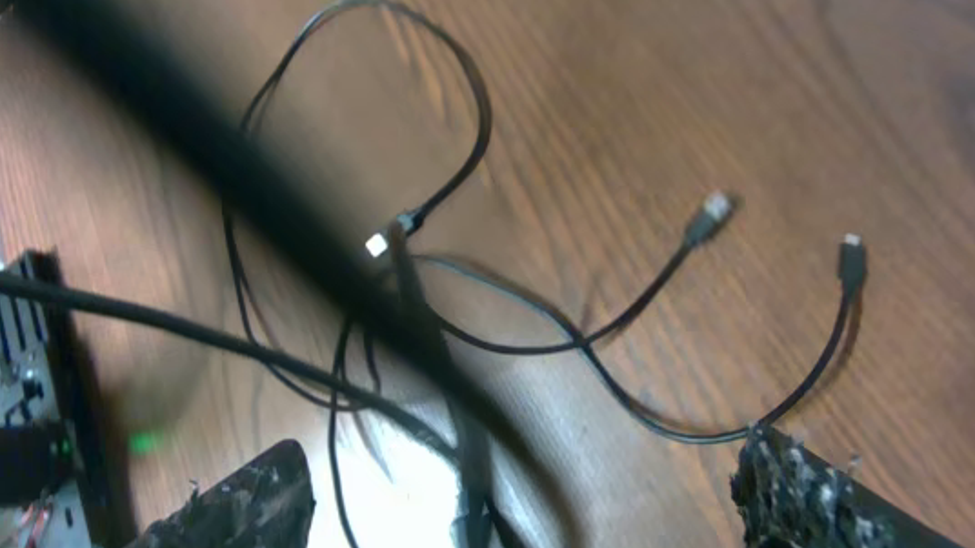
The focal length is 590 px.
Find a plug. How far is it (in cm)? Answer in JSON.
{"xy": [713, 213], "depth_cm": 35.6}
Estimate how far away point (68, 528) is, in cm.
44.1
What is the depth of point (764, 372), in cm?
32.8
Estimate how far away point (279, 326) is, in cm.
45.0
